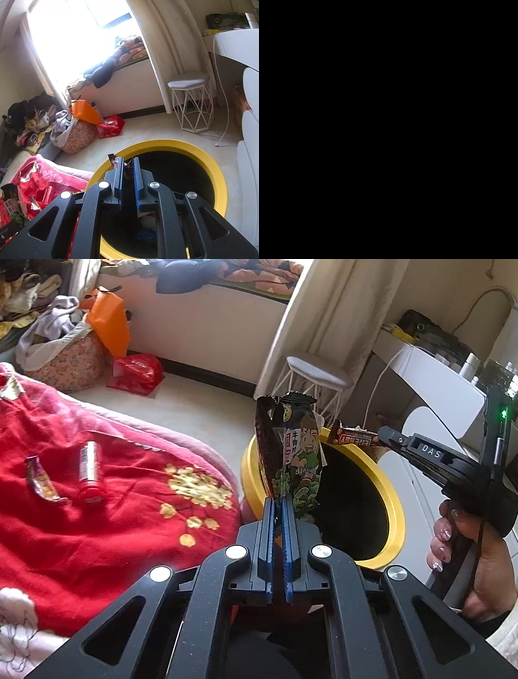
pixel [177, 370] depth estimate: 1450 mm.
camera range to the red flowered blanket at pixel [79, 531]: 190 mm.
the red can at pixel [91, 471] depth value: 228 mm.
the yellow-rimmed black bin at pixel [390, 492] depth value: 371 mm.
depth to pixel [423, 549]: 482 mm.
closest between pixel [164, 388] and the dark green snack bag at pixel [294, 449]: The dark green snack bag at pixel [294, 449].
direct distance pixel [215, 398]–the dark green snack bag at pixel [294, 449]: 1376 mm.
pixel [215, 398] vs pixel [276, 491] nearer camera: Pixel [276, 491].
